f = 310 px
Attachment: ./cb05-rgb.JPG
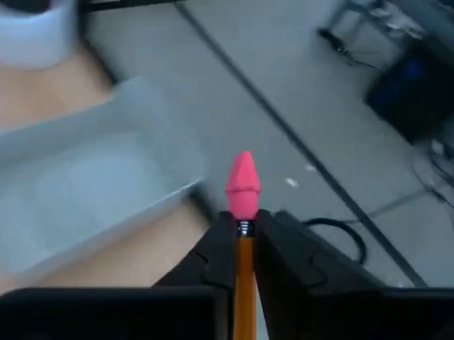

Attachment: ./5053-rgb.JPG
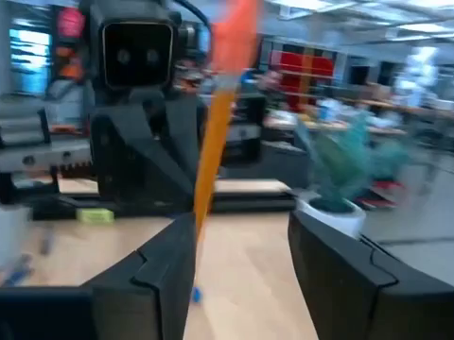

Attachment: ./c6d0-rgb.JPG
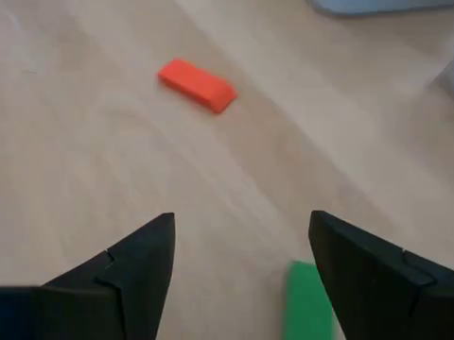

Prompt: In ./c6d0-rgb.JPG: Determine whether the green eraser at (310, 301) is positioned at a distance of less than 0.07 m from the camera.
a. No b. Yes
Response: a.

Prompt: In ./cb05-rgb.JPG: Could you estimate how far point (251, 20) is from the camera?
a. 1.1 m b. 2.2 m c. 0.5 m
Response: b.

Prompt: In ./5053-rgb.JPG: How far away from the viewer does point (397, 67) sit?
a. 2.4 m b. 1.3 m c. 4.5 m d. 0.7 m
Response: c.

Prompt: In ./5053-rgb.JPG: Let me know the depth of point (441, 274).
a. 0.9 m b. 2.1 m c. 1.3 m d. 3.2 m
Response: b.

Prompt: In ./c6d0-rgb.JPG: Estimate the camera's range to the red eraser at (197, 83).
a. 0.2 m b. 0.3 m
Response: a.

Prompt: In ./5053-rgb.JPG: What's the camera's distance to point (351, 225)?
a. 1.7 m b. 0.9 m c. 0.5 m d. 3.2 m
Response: c.

